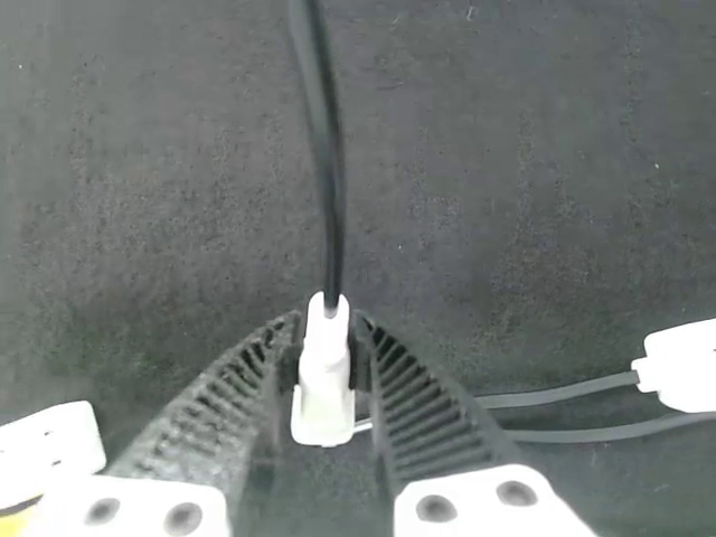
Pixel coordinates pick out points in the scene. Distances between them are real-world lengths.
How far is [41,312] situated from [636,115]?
0.26m

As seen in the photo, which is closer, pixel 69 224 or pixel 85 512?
pixel 85 512

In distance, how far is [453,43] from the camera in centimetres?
21.8

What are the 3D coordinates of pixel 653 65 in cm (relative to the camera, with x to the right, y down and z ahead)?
(12.2, -7.9, 20.6)

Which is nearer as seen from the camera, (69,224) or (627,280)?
(627,280)

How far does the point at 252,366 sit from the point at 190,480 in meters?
0.03

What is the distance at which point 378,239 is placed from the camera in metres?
0.21

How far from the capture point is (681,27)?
207mm

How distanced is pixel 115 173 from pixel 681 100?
0.24 m

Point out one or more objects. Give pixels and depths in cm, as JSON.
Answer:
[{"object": "white plug", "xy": [322, 395], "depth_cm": 12.2}]

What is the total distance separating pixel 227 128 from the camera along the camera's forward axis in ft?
0.74

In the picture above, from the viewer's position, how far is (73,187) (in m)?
0.23

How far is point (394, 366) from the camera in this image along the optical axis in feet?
0.35

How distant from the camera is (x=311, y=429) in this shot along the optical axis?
12.7 cm

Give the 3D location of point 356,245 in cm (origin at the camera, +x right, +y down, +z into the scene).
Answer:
(0.2, -0.7, 21.0)

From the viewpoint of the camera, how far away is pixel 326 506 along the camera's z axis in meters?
0.20

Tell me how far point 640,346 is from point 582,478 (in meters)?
0.05

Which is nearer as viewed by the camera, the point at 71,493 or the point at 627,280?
the point at 71,493
